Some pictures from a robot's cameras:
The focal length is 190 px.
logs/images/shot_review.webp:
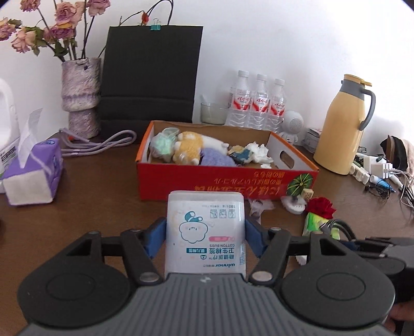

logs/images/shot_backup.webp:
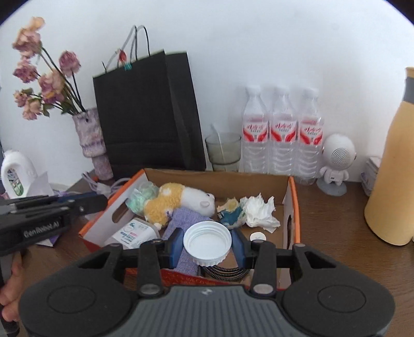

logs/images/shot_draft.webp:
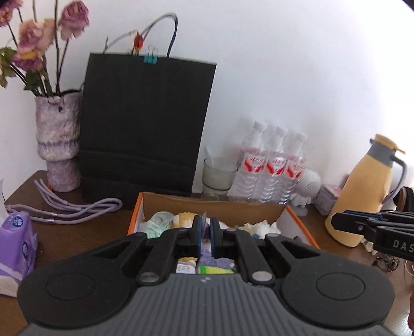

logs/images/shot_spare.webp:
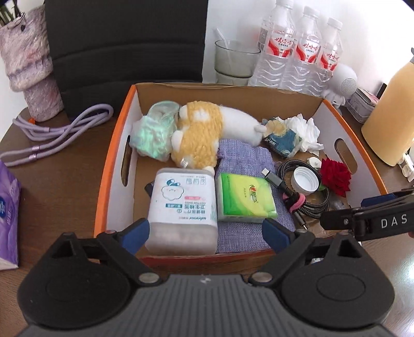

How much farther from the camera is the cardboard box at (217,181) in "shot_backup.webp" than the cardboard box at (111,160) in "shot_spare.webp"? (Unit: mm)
227

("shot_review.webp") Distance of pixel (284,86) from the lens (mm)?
577

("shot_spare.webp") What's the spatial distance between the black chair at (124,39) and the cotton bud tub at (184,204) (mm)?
241

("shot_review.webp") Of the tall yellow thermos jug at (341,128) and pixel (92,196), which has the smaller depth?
pixel (92,196)

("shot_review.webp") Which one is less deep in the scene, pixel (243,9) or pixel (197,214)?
pixel (197,214)

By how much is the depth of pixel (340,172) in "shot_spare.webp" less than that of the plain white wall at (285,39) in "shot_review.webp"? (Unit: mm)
269

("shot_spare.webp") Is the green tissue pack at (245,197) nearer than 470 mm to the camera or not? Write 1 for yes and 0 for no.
1

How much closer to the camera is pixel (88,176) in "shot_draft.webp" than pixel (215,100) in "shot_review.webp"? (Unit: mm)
216

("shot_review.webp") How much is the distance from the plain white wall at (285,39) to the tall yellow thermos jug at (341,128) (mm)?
346

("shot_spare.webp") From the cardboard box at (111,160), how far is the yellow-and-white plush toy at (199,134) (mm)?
101

